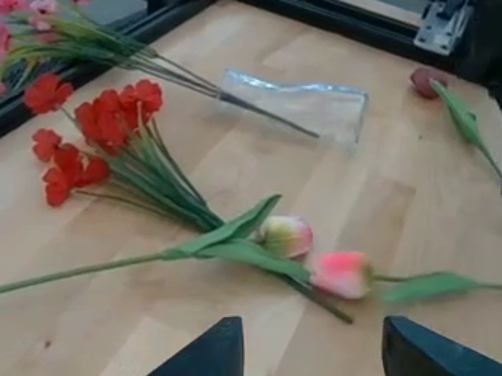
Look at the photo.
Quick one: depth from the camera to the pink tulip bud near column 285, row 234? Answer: 36.1 centimeters
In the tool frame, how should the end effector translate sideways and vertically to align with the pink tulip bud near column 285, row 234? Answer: 0.2 centimeters to the right, 4.9 centimeters down
